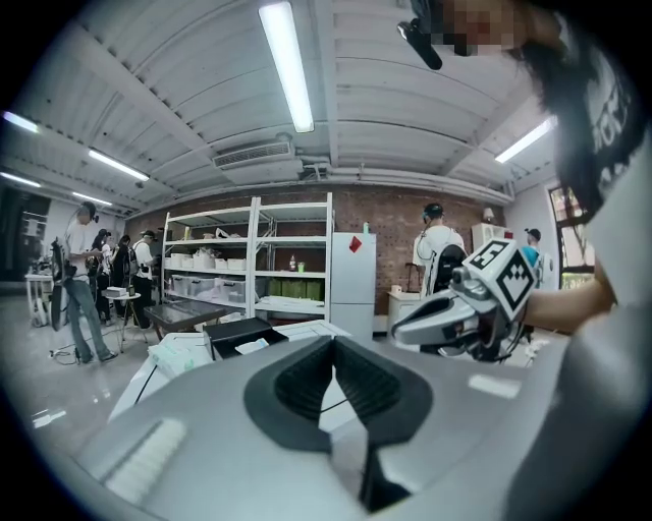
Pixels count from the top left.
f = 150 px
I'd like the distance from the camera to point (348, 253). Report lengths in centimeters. 183.7 cm.
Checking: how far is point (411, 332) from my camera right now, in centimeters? Approximately 16.6 cm.
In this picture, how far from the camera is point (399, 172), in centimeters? Its depth is about 205.6 cm.
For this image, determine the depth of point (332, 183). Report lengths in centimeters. I'd say 250.8 cm.
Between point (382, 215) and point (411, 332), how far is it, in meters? Approximately 2.587 m.
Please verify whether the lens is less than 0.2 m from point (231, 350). No.
